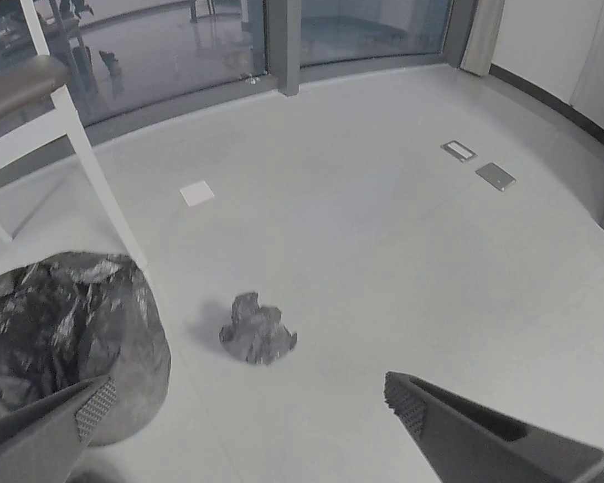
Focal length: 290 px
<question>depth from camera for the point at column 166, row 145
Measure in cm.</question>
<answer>Roughly 91cm.</answer>
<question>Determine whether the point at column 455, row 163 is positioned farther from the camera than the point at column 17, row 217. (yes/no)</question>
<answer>Yes.</answer>
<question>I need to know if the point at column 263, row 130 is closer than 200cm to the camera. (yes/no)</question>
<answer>Yes.</answer>
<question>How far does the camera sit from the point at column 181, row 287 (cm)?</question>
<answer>Roughly 57cm.</answer>
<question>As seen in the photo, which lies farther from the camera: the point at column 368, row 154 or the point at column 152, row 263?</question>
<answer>The point at column 368, row 154.</answer>
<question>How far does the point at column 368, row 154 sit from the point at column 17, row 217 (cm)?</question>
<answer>Roughly 118cm.</answer>
